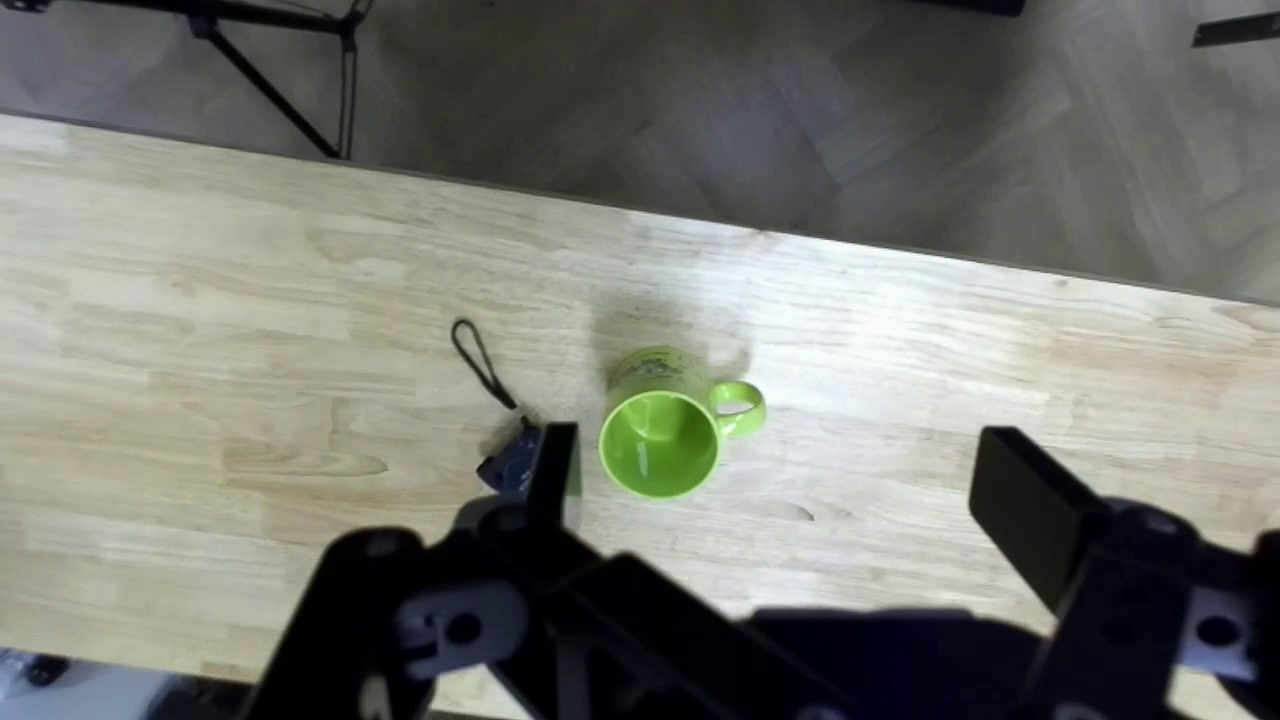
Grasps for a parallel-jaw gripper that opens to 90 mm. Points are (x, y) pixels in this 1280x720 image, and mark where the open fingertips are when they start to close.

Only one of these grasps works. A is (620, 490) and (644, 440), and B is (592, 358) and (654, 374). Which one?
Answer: A

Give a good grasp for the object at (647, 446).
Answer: [[581, 398], [641, 415]]

